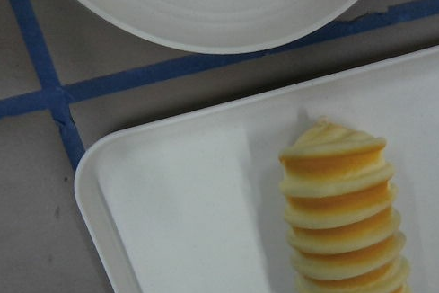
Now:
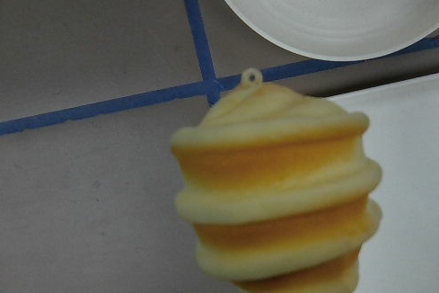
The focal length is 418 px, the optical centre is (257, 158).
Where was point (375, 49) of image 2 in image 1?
[273, 37]
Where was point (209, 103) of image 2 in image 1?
[56, 120]
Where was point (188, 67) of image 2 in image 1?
[17, 72]
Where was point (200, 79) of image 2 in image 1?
[38, 88]
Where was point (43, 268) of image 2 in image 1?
out of view
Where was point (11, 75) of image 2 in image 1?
out of view
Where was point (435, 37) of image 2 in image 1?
[354, 19]
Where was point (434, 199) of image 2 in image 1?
hidden
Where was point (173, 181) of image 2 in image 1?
[18, 230]
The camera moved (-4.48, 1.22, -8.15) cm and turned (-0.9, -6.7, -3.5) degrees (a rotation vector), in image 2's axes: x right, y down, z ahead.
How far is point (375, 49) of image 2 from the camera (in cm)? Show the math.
In image 1: (273, 37)
Lens distortion: small
Corrected for the turn = (273, 37) rotated by (0.9, 6.7, 3.5) degrees = (330, 31)
Shift in x = 330 − 375 = -45 px
Pixels from centre = 330 − 257 = 73 px
Depth = (focal length × move right − pixels from centre × move ahead) ÷ shift = (418 × (-4.48) − 73 × (-8.15)) ÷ (-45) = (-1872.64 − (-594.95)) ÷ (-45) = -1277.69 ÷ (-45) = 28.4 cm
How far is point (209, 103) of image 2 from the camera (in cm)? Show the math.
In image 1: (56, 120)
Lens distortion: small
Corrected for the turn = (56, 120) rotated by (0.9, 6.7, 3.5) degrees = (116, 105)
Shift in x = 116 − 209 = -93 px
Pixels from centre = 116 − 257 = -141 px
Depth = (focal length × move right − pixels from centre × move ahead) ÷ shift = (418 × (-4.48) − (-141) × (-8.15)) ÷ (-93) = (-1872.64 − 1149.15) ÷ (-93) = -3021.79 ÷ (-93) = 32.5 cm
